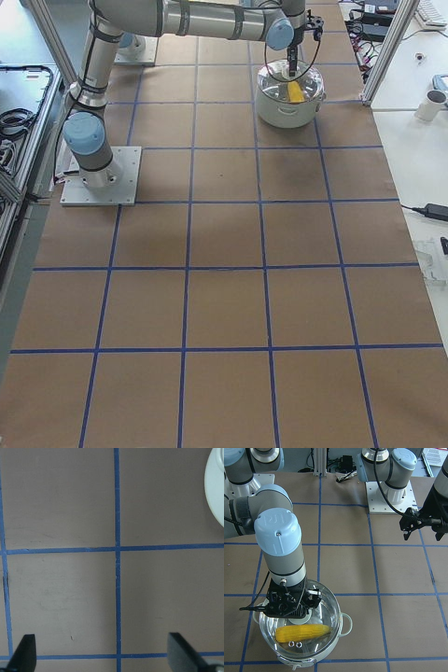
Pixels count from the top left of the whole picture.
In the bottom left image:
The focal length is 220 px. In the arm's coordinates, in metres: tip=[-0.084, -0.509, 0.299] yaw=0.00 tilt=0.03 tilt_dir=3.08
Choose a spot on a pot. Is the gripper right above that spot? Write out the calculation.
Pot: at (219, 489)
Spot straight below the gripper: (93, 573)
Offset right in the image ≈ 0.225 m
Offset up in the image ≈ 0.159 m
Image right, in the arm's axes = (cos(yaw), sin(yaw)) = (cos(0.00), sin(0.00)) = (1.000, 0.000)
Image up, in the arm's axes = (-sin(yaw), cos(yaw)) = (0.000, 1.000)
Move = offset right × image right + offset up × image up = 0.225 × (1.000, 0.000) + 0.159 × (0.000, 1.000) = (0.225, 0.159) m
New position = tip + move = (-0.084, -0.509) + (0.225, 0.159) = (0.141, -0.350) m
Distance to move = √(0.225² + 0.159²) = 0.276 m
Lined up (within 0.02 m)? 0.276 ≥ 0.02, so no
